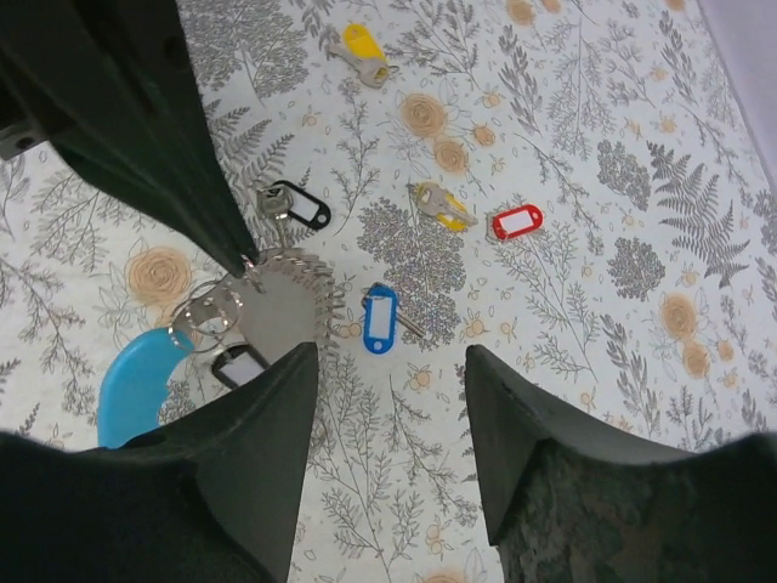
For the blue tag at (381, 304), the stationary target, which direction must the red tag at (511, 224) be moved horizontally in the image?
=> Left.
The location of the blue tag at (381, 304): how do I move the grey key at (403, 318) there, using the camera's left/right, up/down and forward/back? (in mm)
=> Left: 16 millimeters; up: 11 millimeters; back: 3 millimeters.
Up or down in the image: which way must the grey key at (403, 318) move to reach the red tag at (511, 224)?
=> Up.
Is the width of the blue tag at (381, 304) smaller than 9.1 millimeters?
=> No.
